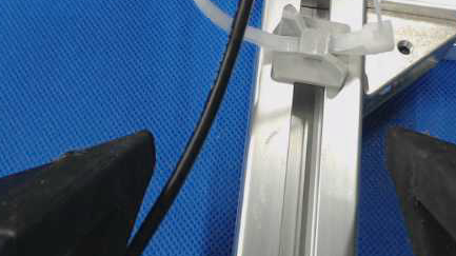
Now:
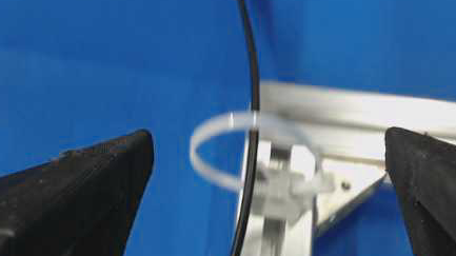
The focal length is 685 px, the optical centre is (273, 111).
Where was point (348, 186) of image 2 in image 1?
[406, 49]
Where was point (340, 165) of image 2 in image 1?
[397, 22]
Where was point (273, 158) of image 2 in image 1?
[305, 5]
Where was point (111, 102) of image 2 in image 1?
out of view
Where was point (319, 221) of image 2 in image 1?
[370, 93]
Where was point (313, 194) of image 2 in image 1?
[361, 54]
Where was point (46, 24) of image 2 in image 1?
out of view
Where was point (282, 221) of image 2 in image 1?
[319, 90]
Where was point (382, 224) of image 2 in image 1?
[446, 105]
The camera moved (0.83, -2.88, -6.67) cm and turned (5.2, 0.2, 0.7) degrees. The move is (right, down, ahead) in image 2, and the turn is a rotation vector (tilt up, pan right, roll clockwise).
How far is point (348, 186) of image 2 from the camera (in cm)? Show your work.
Match in image 1: (406, 49)
Lens distortion: small
Corrected for the turn = (406, 49) rotated by (-5.2, -0.2, -0.7) degrees = (403, 110)
Disparity in y = 110 - 186 = -76 px
Pixels from centre = 110 - 111 = -1 px
Depth = (focal length * move down - pixels from centre * move ahead) / disparity = (685 * (-2.88) - (-1) * (-6.67)) / (-76) = (-1972.8 - 6.67) / (-76) = -1979.47 / (-76) = 26.0 cm
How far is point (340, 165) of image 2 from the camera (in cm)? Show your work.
Match in image 1: (397, 22)
Lens distortion: small
Corrected for the turn = (397, 22) rotated by (-5.2, -0.2, -0.7) degrees = (393, 83)
Disparity in y = 83 - 165 = -82 px
Pixels from centre = 83 - 111 = -28 px
Depth = (focal length * move down - pixels from centre * move ahead) / disparity = (685 * (-2.88) - (-28) * (-6.67)) / (-82) = (-1972.8 - 186.76) / (-82) = -2159.56 / (-82) = 26.3 cm
